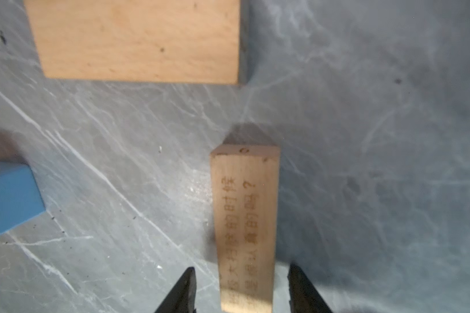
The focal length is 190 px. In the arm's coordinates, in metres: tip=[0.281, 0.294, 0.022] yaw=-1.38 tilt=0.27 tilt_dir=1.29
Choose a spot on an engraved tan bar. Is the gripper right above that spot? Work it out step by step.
Engraved tan bar: pixel (245, 227)
Where the gripper would land: (241, 277)
Error right in the picture ~ 0.004 m
Error up in the picture ~ 0.034 m
Picture right, in the arm's axes = (cos(yaw), sin(yaw)) = (cos(-1.38), sin(-1.38)) = (0.190, -0.982)
Picture up, in the arm's axes = (-sin(yaw), cos(yaw)) = (0.982, 0.190)
Move = error right * picture right + error up * picture up = 0.004 * (0.190, -0.982) + 0.034 * (0.982, 0.190) = (0.034, 0.003) m
Goal = tip + move = (0.281, 0.294) + (0.034, 0.003) = (0.315, 0.297) m
Length of the move = sqrt(0.034**2 + 0.003**2) = 0.034 m
Lined up (within 0.02 m)? 0.034 >= 0.02, so no
